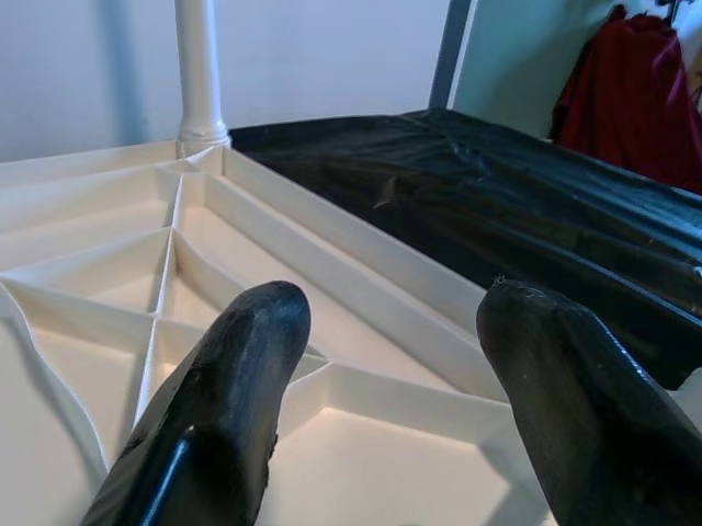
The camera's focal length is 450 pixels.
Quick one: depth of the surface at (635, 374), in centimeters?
6.4 centimeters from the camera.

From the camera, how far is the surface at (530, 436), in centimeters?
I'd say 7.8 centimeters.

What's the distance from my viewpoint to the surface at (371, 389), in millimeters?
Somewhere near 193 millimeters.

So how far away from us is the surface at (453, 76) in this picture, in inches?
It's about 33.9 inches away.

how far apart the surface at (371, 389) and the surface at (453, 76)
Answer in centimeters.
About 81.0 centimeters, straight-line.

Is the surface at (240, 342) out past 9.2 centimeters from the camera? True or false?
False

